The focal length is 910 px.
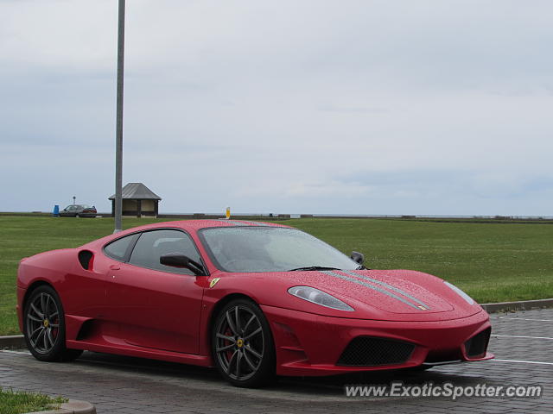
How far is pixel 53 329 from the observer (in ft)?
29.9

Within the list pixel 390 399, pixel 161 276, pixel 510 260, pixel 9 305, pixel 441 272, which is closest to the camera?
pixel 390 399

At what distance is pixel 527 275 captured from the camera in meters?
24.7

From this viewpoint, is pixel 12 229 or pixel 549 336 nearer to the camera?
pixel 549 336

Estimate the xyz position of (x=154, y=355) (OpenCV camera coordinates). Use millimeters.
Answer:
(-1085, 1323, 8070)

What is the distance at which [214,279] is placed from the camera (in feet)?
25.2

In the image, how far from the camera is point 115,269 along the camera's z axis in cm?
862

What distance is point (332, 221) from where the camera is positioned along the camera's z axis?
77.2 meters

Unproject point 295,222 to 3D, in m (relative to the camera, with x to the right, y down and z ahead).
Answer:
(1.64, 1.35, 76.88)

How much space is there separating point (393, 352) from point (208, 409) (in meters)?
1.50

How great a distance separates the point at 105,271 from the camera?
8695mm

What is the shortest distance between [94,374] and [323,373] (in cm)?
244

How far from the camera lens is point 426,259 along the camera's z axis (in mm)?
32344

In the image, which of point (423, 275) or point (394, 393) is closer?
point (394, 393)

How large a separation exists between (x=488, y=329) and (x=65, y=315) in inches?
160

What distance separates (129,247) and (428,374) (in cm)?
308

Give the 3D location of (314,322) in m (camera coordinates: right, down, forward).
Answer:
(0.29, 0.88, 6.94)

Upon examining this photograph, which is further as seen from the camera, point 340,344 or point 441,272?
point 441,272

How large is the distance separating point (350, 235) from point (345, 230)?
5.72 meters

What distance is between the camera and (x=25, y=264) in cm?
957

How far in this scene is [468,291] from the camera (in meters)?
16.9

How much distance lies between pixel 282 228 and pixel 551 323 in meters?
5.33

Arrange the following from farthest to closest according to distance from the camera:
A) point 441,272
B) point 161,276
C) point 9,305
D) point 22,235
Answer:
point 22,235
point 441,272
point 9,305
point 161,276
